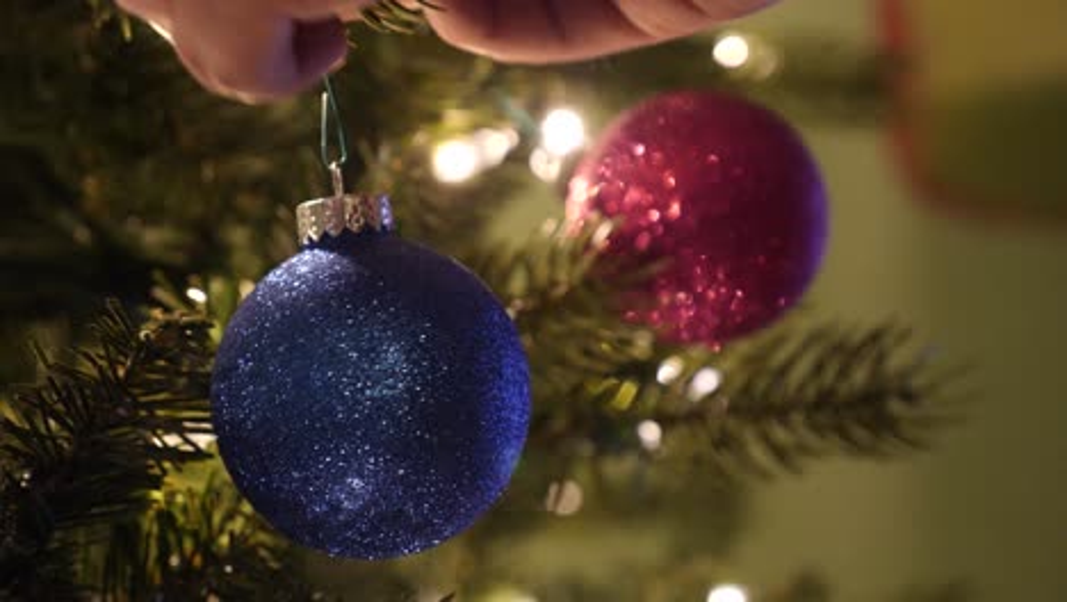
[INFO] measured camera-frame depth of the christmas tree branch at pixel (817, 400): 504 millimetres
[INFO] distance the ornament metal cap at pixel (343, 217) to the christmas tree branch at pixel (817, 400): 152 millimetres
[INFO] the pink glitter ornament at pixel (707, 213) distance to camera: 461 millimetres
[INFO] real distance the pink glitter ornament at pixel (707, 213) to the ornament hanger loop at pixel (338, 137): 89 millimetres
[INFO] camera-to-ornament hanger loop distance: 448 millimetres
